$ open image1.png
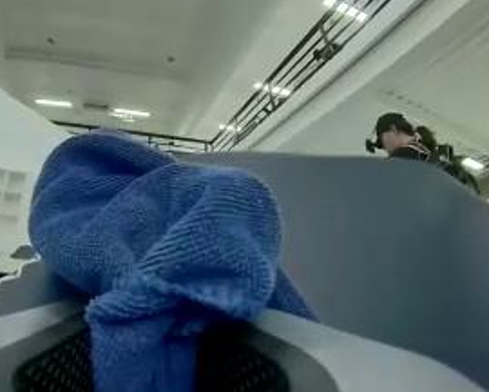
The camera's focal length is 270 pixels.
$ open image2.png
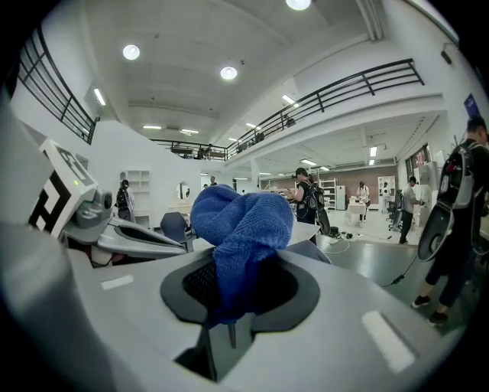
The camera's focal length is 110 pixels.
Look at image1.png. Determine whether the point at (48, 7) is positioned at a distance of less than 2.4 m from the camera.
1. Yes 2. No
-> 2
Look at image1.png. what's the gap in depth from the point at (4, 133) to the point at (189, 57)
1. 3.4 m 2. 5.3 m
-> 1
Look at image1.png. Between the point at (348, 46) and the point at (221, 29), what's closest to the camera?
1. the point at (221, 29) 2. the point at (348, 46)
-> 2
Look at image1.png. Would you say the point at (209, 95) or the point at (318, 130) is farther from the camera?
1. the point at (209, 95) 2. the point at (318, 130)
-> 1
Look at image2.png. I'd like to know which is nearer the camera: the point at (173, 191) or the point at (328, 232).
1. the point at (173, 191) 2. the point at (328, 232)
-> 2
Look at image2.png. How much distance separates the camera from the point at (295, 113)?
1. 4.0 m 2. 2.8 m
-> 2
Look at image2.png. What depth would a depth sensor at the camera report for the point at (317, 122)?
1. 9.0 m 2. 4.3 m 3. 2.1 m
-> 3
